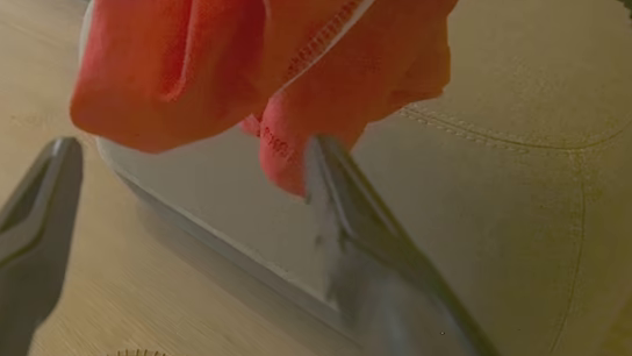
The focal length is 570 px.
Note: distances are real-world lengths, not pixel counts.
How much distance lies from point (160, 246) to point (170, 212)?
74 mm

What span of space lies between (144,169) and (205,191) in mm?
103

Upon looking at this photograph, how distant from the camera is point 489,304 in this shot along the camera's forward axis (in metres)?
0.455

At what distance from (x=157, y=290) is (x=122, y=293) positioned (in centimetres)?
4.3

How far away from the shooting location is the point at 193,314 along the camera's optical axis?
69.1 centimetres

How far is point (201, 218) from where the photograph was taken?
2.066 ft

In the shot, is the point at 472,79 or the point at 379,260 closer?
the point at 379,260

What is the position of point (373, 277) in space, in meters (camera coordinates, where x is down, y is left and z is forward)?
(0.013, -0.008, 0.085)

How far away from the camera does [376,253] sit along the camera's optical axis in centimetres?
8.5

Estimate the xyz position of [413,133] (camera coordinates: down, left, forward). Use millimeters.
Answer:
(-33, -68, 426)

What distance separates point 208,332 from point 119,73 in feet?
1.912

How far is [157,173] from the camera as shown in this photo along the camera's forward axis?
0.641 m

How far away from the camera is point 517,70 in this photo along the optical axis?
43.0 cm

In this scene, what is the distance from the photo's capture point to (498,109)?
0.414 meters

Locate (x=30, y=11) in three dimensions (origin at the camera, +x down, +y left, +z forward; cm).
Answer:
(-38.4, 66.5, 121.2)

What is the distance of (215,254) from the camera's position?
0.764 metres

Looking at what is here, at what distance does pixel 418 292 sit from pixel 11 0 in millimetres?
1473

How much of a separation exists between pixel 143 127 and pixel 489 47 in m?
0.361

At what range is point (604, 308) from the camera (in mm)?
469
